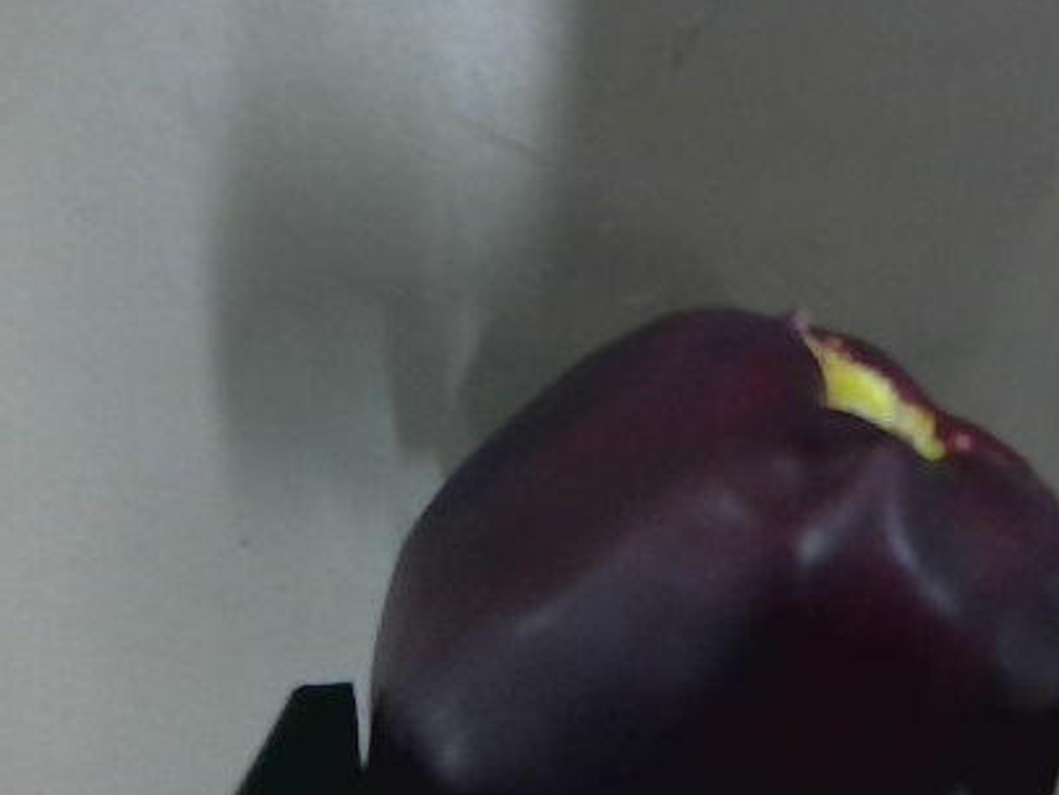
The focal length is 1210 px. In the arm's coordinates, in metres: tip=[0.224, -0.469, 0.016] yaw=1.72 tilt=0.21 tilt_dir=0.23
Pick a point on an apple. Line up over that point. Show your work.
Apple: pixel (733, 623)
Going straight down, the gripper lands at: (706, 594)
Offset right in the image ≈ 0.000 m
Offset up in the image ≈ 0.030 m (measured parallel to the ground, though from here the point appears below the landing spot)
Image right, in the arm's axes = (cos(yaw), sin(yaw)) = (cos(1.72), sin(1.72)) = (-0.149, 0.989)
Image up, in the arm's axes = (-sin(yaw), cos(yaw)) = (-0.989, -0.149)
Move = offset right · image right + offset up · image up = 0.000 · (-0.149, 0.989) + 0.030 · (-0.989, -0.149) = (-0.030, -0.004) m
Goal = tip + move = (0.224, -0.469) + (-0.030, -0.004) = (0.194, -0.473) m
Distance to move = √((-0.030)² + (-0.004)²) = 0.030 m
Lined up already (within 0.02 m)? 0.030 ≥ 0.02, so no
